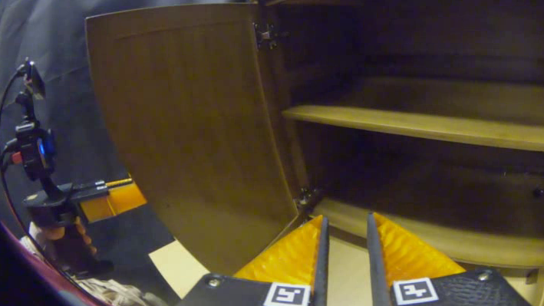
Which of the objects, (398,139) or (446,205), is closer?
(446,205)

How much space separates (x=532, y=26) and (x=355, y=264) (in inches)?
25.89

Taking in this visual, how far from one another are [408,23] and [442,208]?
467mm

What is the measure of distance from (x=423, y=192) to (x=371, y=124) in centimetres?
32.2

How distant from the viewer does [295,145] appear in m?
0.453

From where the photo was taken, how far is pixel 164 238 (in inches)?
38.26

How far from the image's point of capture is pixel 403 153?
61.5 centimetres

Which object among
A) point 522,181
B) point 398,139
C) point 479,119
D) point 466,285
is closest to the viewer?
point 466,285

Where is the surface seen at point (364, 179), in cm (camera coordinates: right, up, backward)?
(22.7, -8.0, -58.8)

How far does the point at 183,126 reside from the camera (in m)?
0.294

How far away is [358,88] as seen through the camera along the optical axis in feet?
1.426

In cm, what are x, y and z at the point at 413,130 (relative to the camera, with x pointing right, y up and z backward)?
(15.5, 2.5, -23.7)

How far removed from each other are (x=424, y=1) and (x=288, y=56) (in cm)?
32.8

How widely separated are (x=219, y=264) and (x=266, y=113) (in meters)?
0.299

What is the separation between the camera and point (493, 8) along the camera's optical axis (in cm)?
23.9

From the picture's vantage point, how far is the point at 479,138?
181 mm

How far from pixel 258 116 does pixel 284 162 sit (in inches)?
4.48

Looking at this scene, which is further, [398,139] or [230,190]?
[398,139]

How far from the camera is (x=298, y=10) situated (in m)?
0.364

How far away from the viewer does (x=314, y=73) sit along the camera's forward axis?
436 millimetres

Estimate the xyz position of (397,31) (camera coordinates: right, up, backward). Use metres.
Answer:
(0.268, 0.306, -0.433)

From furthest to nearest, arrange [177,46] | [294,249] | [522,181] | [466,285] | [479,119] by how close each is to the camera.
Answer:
[522,181]
[177,46]
[479,119]
[294,249]
[466,285]
